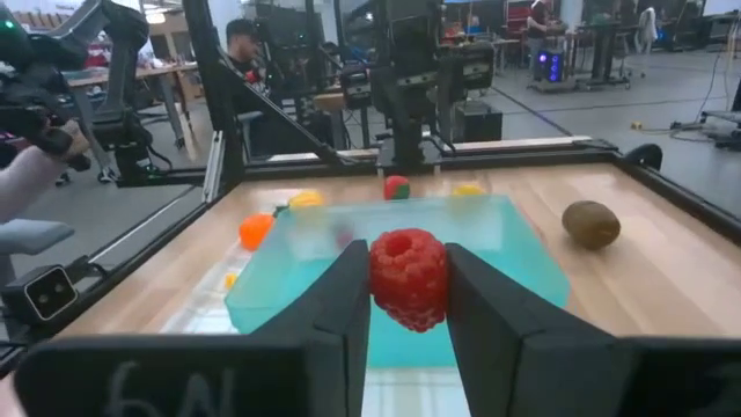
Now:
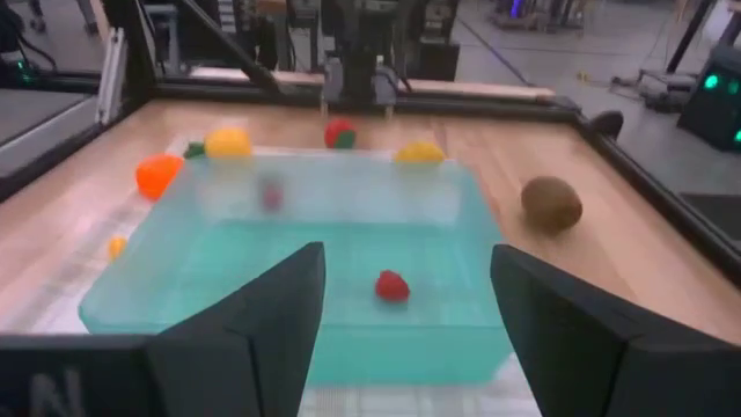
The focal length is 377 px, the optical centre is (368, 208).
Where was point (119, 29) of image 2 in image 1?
[220, 131]
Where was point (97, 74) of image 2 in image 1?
[200, 168]
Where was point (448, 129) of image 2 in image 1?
[492, 177]
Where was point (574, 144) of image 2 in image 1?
[616, 178]
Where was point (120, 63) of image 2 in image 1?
[220, 156]
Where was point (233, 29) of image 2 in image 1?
[297, 124]
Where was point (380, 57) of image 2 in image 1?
[425, 127]
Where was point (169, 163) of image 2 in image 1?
[264, 220]
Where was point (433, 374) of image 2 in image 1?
hidden
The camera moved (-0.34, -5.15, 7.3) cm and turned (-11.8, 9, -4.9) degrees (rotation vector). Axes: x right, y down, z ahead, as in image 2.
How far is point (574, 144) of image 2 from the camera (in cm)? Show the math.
Match in image 1: (616, 178)
Lens distortion: small
Corrected for the turn = (616, 178) rotated by (11.8, -9, 4.9) degrees = (549, 122)
Parallax in x = 549 - 574 = -25 px
Pixels from centre = 549 - 368 = 181 px
Depth = (focal length · move right - pixels from centre · move ahead) / parallax = (377 · (-0.34) - 181 · 7.3) / (-25) = (-128.18 - 1321.3) / (-25) = -1449.48 / (-25) = 58.0 cm
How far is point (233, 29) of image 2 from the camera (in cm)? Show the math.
Match in image 1: (297, 124)
Lens distortion: small
Corrected for the turn = (297, 124) rotated by (11.8, -9, 4.9) degrees = (237, 22)
Parallax in y = 22 - 29 = -7 px, too small to triangulate
Depth by eye ≈ 186.9 cm
